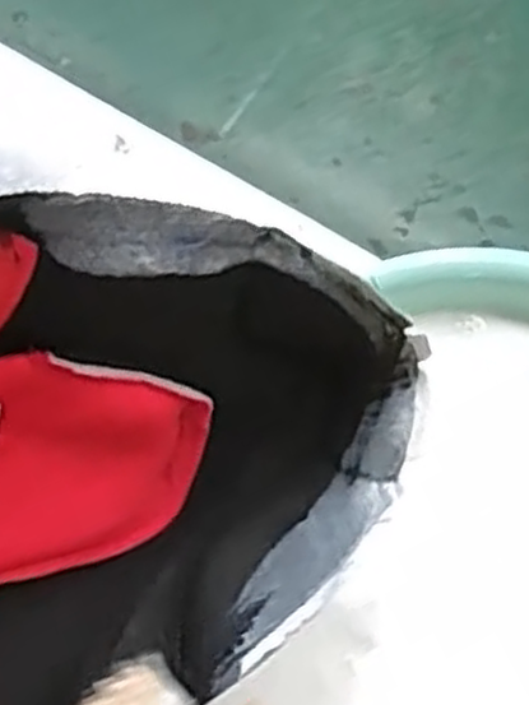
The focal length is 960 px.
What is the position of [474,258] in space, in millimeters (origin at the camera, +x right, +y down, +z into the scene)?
(101, -45, 450)

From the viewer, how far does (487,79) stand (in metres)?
0.617

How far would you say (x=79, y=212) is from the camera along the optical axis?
0.246 metres

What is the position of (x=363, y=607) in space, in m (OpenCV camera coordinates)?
(0.046, 0.111, 0.447)

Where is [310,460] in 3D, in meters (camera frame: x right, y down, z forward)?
(0.018, 0.039, 0.372)

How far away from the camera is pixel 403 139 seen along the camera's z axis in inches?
24.10

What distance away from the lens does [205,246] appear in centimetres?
27.2

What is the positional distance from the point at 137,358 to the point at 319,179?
1.100 feet

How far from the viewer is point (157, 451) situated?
32.7 cm

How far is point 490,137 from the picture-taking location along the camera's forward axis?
1.997 feet

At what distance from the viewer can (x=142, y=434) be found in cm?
31.9

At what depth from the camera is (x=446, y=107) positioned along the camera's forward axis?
0.616 m

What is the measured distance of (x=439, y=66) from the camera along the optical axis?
62.1 centimetres
